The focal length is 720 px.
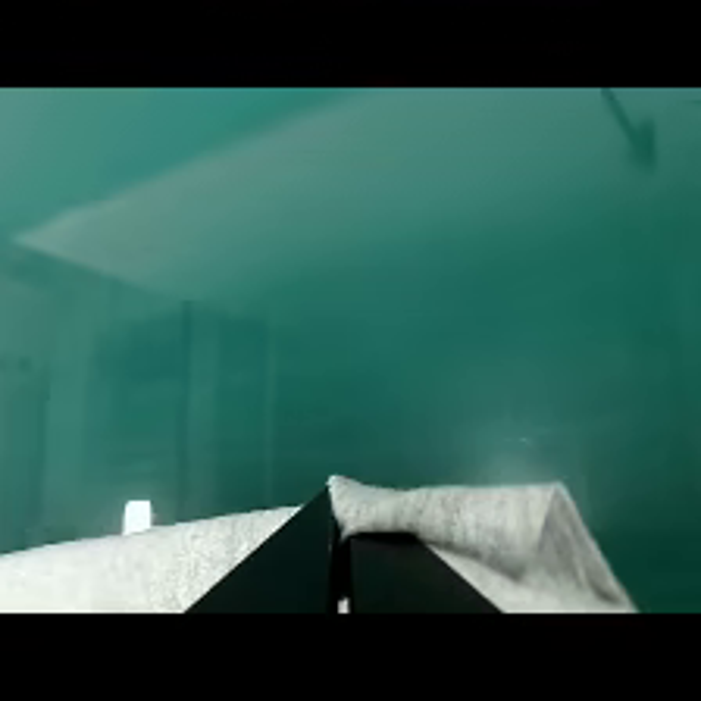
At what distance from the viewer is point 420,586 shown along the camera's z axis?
13.4cm

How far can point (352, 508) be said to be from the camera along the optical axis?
17.8 centimetres

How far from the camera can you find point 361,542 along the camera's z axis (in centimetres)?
15.9

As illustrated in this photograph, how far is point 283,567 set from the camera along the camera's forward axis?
143 millimetres

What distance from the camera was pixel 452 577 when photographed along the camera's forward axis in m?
0.138

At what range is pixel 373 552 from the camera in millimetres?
152

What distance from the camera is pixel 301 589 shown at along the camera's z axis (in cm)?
13.6

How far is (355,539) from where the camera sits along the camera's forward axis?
0.534ft

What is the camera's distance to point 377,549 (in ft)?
0.504

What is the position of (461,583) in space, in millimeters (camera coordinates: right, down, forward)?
(30, 37, 135)
